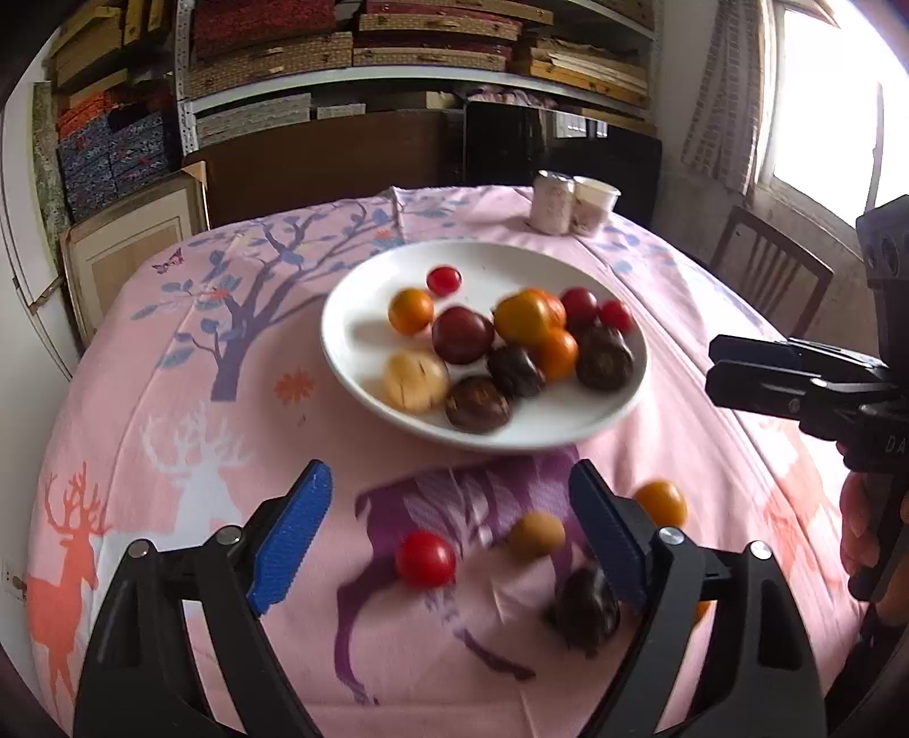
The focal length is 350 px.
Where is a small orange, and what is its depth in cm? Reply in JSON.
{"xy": [412, 308], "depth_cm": 25.6}
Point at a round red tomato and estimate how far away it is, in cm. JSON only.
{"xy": [424, 557], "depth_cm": 14.1}
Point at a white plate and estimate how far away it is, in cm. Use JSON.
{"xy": [358, 336], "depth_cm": 26.1}
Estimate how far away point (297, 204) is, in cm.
95.7
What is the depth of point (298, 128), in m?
0.814
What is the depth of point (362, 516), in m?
0.176
